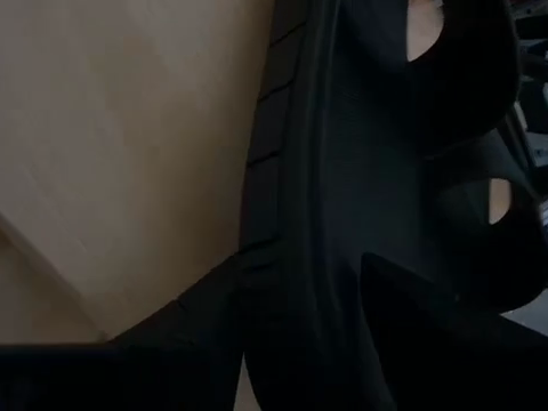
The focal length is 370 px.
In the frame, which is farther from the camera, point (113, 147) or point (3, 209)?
point (113, 147)

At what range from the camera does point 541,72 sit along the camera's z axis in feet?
1.54

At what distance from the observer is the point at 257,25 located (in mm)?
169

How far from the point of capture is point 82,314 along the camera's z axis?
5.49 inches

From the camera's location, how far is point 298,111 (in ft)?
0.31

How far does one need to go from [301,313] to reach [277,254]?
0.045ft

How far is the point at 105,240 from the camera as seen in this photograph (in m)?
0.11

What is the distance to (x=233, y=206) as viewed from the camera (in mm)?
144

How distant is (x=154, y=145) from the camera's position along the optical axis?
0.12m

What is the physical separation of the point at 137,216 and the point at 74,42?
0.06 m

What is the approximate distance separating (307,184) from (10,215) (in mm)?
77

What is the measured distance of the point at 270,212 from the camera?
8.7cm

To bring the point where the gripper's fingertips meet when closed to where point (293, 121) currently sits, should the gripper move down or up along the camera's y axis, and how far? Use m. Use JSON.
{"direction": "up", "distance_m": 0.042}

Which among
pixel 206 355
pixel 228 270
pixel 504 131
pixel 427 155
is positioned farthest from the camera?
pixel 504 131

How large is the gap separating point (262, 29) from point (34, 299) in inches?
5.74

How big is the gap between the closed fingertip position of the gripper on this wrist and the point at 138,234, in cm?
5.4

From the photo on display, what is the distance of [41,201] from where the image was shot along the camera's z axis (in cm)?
9.9

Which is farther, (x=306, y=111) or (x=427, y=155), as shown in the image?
(x=427, y=155)

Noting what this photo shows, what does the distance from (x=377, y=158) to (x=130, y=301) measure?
0.378ft

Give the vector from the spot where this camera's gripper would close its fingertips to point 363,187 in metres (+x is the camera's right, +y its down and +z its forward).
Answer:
(0.026, -0.027, 0.038)

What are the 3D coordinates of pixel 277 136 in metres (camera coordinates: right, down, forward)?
(0.001, -0.018, 0.095)

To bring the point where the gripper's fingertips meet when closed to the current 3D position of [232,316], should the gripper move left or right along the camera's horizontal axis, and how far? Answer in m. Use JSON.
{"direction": "left", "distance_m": 0.018}

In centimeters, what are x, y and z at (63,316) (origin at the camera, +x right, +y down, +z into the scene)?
(-7.8, 4.1, 13.5)

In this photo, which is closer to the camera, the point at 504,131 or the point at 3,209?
the point at 3,209

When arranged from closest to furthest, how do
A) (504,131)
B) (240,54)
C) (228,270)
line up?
(228,270), (240,54), (504,131)

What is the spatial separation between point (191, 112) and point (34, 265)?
7.9 cm

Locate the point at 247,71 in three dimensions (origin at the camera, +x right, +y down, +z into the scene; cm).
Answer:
(-1.2, -5.8, 16.0)
